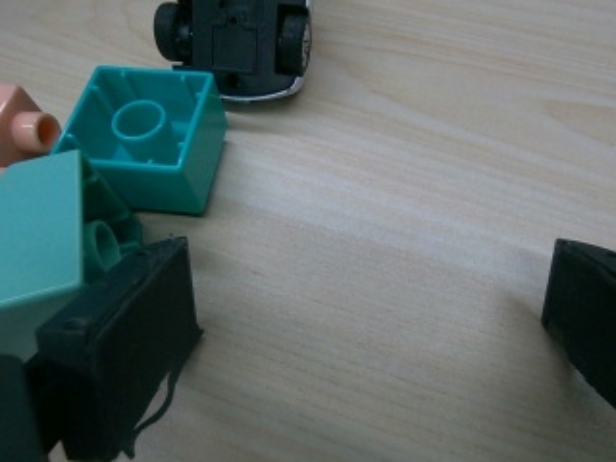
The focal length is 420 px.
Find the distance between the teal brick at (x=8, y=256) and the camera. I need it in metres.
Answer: 0.077 metres
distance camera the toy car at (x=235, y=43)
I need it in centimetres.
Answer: 11.9 centimetres
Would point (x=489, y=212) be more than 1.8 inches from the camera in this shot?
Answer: Yes
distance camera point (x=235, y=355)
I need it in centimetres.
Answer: 9.9 centimetres
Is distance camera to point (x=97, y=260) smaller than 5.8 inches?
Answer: Yes
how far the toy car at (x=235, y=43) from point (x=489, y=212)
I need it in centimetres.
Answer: 8.5 centimetres
